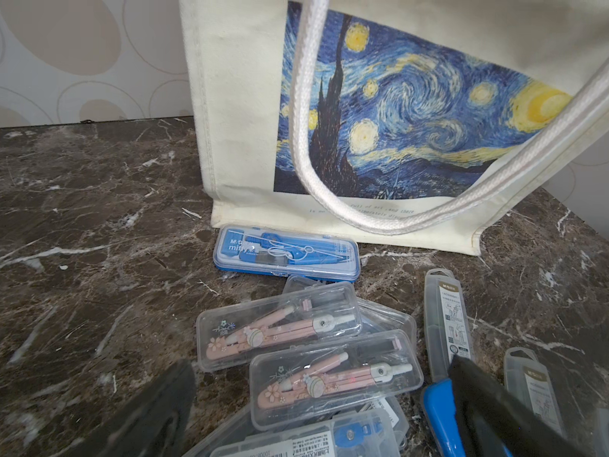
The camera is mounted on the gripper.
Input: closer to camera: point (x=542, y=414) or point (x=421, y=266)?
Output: point (x=542, y=414)
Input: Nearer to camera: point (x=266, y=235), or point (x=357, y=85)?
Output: point (x=357, y=85)
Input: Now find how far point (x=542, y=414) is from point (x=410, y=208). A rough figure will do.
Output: approximately 22 centimeters
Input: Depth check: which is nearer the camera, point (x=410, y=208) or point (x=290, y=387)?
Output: point (x=290, y=387)
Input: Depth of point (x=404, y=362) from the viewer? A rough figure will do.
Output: approximately 21 centimeters
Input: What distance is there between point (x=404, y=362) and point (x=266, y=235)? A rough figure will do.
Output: approximately 18 centimeters
